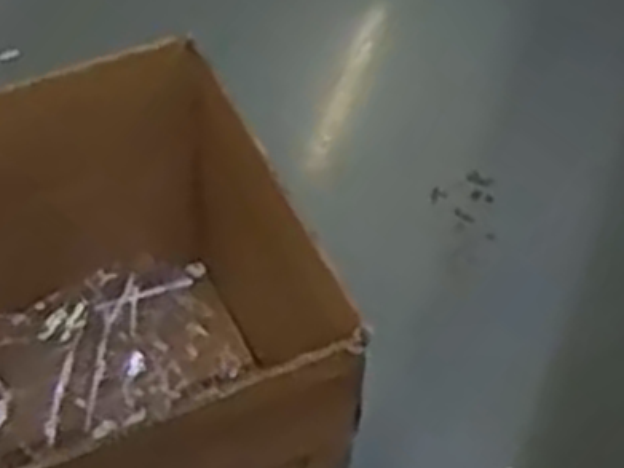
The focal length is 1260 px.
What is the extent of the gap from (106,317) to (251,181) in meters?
0.256

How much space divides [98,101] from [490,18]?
59.0 centimetres

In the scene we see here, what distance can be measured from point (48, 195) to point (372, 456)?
0.418 m

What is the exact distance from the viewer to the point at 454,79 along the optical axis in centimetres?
154.6

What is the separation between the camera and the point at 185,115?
1.192m

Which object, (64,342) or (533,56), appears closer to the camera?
(64,342)

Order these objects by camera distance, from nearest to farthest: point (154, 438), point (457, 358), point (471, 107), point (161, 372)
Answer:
point (154, 438) → point (161, 372) → point (457, 358) → point (471, 107)

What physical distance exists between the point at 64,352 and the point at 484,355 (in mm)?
453

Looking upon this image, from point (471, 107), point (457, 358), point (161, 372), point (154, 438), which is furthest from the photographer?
point (471, 107)

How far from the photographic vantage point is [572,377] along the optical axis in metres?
1.308

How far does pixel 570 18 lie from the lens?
1466 millimetres

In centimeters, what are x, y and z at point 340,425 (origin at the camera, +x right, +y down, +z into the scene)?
(2.3, 15.5, 101.8)

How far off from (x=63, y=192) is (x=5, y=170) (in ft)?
0.227

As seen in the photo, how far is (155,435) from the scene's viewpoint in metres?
0.912

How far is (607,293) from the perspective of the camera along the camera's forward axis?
1.348m

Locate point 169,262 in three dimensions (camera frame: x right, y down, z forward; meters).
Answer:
(-0.149, 0.030, 1.316)

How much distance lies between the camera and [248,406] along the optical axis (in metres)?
0.933

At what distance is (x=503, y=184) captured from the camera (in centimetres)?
146.6

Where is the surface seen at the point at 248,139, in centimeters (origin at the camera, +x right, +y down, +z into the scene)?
(-5.2, -7.7, 102.9)

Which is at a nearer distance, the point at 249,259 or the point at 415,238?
the point at 249,259

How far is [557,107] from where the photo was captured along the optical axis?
1.452m

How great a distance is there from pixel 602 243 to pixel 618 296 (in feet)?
0.225
